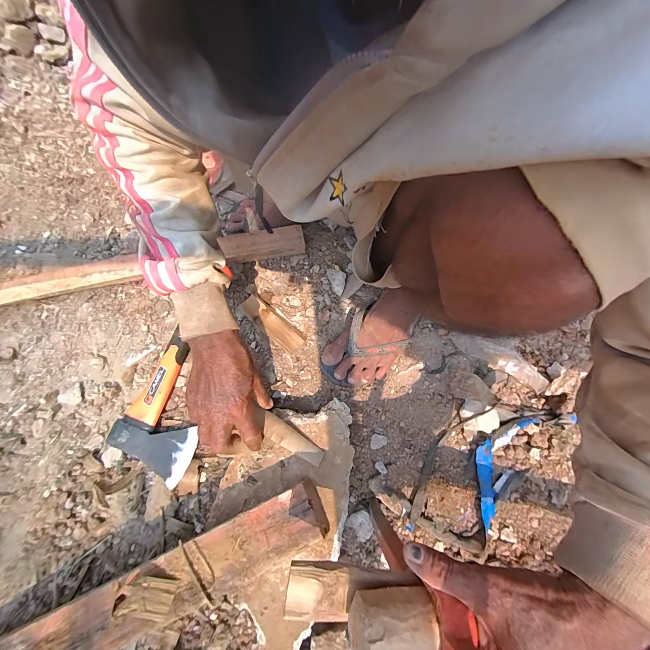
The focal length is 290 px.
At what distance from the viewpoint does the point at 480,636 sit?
8.28 inches

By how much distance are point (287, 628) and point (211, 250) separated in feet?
1.49

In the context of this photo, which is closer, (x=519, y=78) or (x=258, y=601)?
(x=519, y=78)

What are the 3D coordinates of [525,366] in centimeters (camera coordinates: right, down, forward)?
(33.8, 6.9, 49.5)

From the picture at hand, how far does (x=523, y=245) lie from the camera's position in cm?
11.0

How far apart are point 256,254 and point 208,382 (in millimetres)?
294

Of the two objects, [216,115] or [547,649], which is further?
[547,649]

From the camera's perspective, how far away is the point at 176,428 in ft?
1.57

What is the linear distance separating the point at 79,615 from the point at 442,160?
56.1 cm

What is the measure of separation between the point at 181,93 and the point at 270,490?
430mm

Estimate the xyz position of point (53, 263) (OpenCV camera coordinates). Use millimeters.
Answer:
(-562, -128, 608)

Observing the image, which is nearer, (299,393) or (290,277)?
(299,393)

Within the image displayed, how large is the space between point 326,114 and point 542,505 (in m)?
0.57

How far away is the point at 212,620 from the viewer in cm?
38.0

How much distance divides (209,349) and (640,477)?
0.39m

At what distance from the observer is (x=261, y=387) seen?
1.290ft

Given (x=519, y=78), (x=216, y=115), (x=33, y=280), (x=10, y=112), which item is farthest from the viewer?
(x=10, y=112)

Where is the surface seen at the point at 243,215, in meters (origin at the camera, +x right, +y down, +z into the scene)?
(-0.175, -0.237, 0.634)

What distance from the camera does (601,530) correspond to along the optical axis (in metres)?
0.21

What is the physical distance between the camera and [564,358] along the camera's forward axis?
0.52 m

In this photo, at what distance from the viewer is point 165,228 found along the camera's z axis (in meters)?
0.32

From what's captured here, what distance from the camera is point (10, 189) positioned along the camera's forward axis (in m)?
0.75

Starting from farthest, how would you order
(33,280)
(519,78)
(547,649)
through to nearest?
1. (33,280)
2. (547,649)
3. (519,78)
